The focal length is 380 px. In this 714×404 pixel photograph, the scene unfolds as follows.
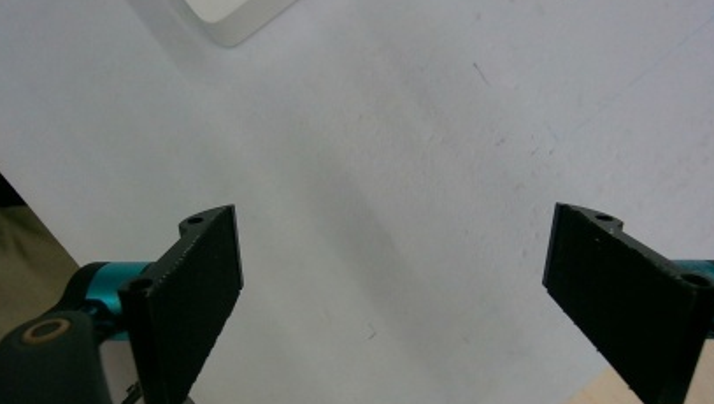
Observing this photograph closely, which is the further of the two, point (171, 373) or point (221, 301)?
point (221, 301)

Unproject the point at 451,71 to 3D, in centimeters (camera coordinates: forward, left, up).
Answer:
(21.2, -5.2, 7.2)

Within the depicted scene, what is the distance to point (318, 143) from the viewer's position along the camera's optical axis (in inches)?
8.17

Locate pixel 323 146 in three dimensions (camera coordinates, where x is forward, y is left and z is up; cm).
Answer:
(20.8, 1.8, 3.0)

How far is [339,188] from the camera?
209mm

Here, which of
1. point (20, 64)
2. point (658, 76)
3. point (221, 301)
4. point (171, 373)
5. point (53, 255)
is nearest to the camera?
point (171, 373)

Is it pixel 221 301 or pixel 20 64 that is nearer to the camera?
pixel 221 301

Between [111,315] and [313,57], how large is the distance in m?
0.171

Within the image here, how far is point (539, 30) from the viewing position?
215mm

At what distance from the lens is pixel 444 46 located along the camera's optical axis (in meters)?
0.211

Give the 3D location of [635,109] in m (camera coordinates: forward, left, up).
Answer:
(0.219, -0.160, 0.053)

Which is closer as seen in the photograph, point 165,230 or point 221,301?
point 221,301

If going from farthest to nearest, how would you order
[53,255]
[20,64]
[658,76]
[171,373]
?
1. [53,255]
2. [658,76]
3. [20,64]
4. [171,373]

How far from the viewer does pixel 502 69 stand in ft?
0.701

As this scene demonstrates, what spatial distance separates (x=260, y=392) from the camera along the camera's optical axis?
0.208m

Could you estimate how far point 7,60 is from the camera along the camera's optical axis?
7.74 inches

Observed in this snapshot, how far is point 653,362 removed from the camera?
0.225 ft

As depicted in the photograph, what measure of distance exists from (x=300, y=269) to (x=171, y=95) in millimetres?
117

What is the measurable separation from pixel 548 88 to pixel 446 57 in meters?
0.061

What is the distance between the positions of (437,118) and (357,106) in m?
0.045

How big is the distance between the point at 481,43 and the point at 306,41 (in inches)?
3.83

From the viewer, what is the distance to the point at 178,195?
0.203 meters

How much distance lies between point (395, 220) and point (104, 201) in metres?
0.157
